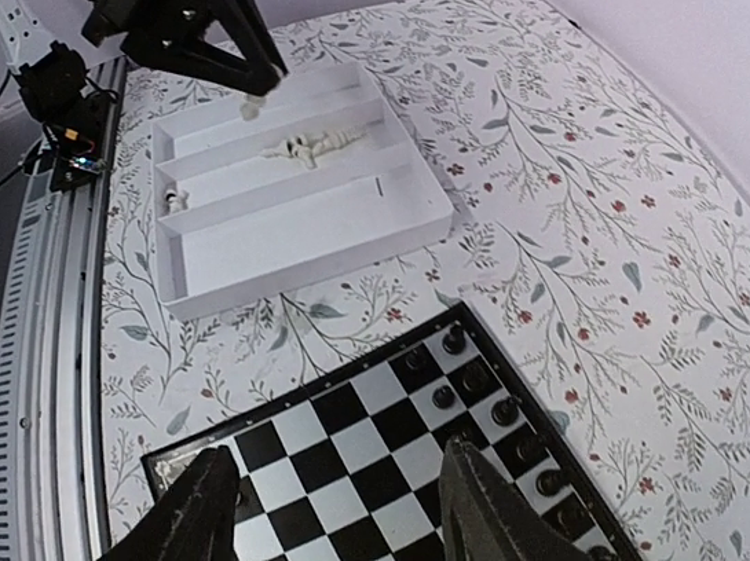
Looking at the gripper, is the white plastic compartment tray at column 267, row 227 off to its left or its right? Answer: left
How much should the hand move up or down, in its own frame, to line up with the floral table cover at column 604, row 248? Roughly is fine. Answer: down 94 mm
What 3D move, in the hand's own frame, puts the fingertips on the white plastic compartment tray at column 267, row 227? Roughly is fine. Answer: left 60 mm / down 104 mm / forward 347 mm
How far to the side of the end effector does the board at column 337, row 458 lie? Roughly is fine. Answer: right 5 mm
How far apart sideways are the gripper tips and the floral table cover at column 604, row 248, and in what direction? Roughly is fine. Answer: right 256 mm
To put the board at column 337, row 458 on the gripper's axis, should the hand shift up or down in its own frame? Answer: down
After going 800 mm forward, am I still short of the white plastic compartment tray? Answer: no
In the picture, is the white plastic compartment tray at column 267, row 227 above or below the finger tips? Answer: above
